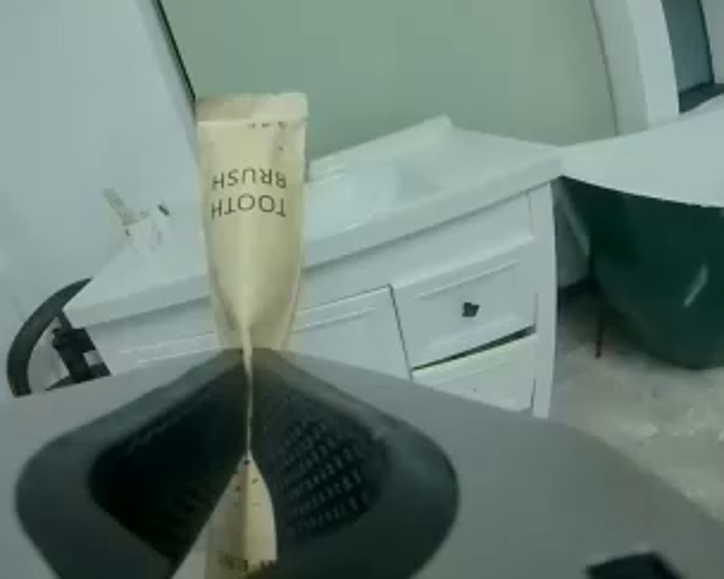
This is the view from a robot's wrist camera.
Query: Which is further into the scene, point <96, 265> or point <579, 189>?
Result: Point <96, 265>
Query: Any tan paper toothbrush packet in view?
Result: Yes
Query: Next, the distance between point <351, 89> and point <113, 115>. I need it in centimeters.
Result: ~76.6 cm
